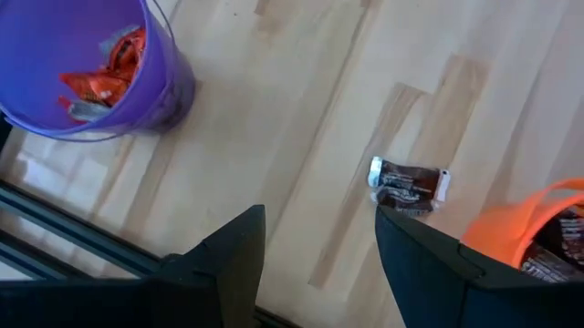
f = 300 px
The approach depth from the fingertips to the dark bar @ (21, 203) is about 0.203 metres.
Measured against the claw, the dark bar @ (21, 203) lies left.
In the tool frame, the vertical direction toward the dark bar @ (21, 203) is down.
